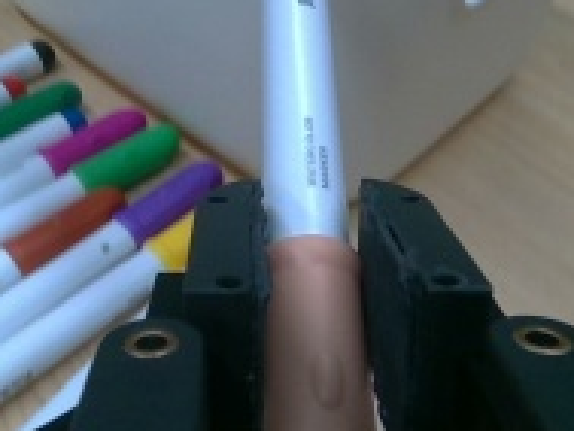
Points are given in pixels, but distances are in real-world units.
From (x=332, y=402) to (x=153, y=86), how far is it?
0.21m

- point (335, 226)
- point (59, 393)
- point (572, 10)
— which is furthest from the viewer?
point (572, 10)

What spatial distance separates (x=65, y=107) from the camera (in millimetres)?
279

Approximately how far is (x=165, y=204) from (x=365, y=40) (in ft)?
0.32

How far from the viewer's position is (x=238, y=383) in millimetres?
74

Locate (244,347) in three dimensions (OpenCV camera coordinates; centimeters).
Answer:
(-0.5, 1.4, 7.3)

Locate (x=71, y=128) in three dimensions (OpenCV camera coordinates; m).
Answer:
(-0.090, -0.036, 0.269)

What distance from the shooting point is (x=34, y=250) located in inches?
8.85

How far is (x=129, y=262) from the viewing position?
0.737ft

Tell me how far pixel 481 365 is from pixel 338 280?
0.02 m

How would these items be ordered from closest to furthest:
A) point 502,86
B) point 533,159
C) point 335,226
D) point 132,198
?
point 335,226 → point 132,198 → point 533,159 → point 502,86

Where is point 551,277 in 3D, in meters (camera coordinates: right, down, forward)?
(0.098, 0.023, 0.252)

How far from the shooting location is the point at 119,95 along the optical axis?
302mm

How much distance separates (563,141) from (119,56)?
20.0 centimetres

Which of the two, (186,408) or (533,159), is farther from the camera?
(533,159)

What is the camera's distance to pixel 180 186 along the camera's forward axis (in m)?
0.25

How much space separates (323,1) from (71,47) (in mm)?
196

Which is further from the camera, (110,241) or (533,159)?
(533,159)

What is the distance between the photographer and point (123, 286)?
22.0 cm

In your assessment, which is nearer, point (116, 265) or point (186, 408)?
point (186, 408)

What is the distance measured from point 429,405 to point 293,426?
0.02 metres

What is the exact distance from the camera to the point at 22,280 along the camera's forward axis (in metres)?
0.22

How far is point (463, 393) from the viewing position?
75 mm
